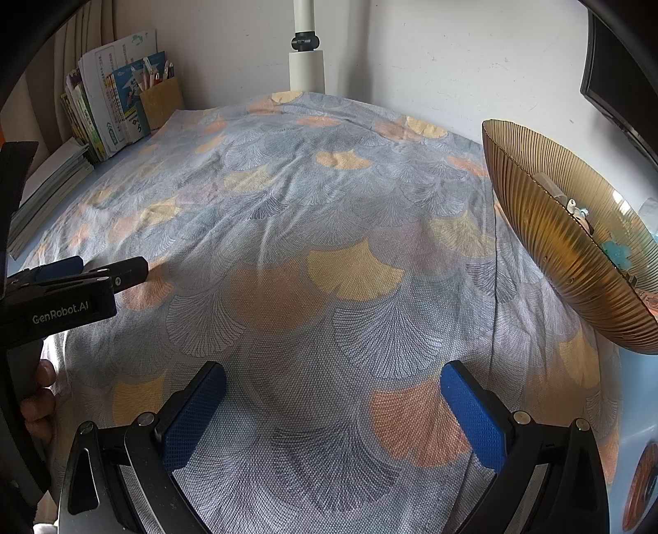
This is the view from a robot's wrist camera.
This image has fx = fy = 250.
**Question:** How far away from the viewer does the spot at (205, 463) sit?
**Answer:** 8.2 centimeters

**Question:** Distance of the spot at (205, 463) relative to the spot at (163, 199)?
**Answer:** 23.1 centimeters

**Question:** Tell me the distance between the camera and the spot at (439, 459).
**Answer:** 8.4 centimeters

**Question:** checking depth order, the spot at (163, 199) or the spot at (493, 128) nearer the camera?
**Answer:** The spot at (493, 128)

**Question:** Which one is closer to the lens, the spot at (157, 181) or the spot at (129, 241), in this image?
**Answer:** The spot at (129, 241)

